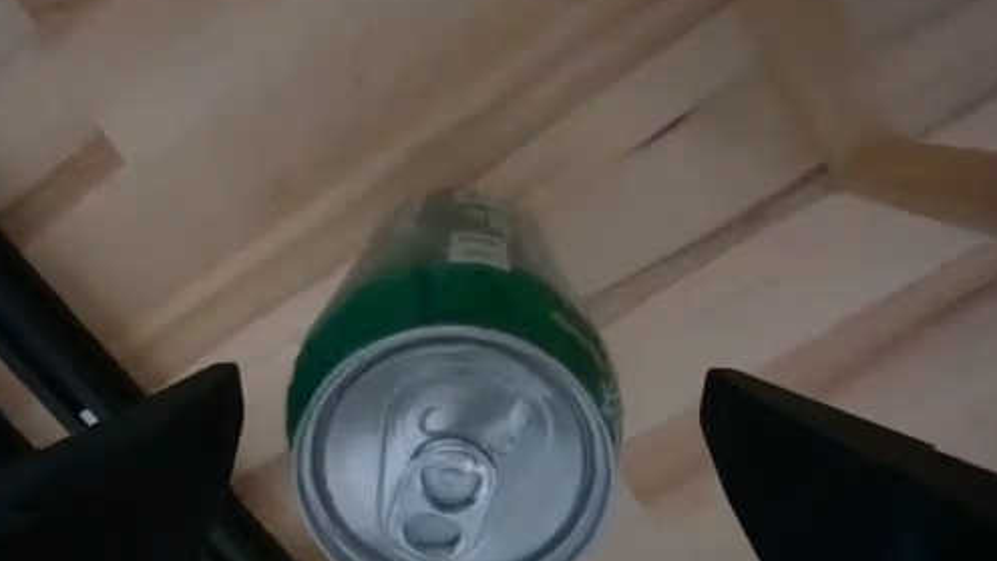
Report the green can at pixel column 455, row 431's offset above or below the gripper's aim line in the gripper's frame. (Unit: cm) Format: JSON Use signs: + is up.
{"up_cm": -0.3}
Can you tell how far the green can at pixel column 455, row 431 is from the camera? (Unit: cm) Format: JSON
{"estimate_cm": 10.7}
What lateral offset separates the green can at pixel column 455, row 431 from the gripper's fingertips? (Unit: cm) Format: JSON Count right as positive.
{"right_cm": -0.6}
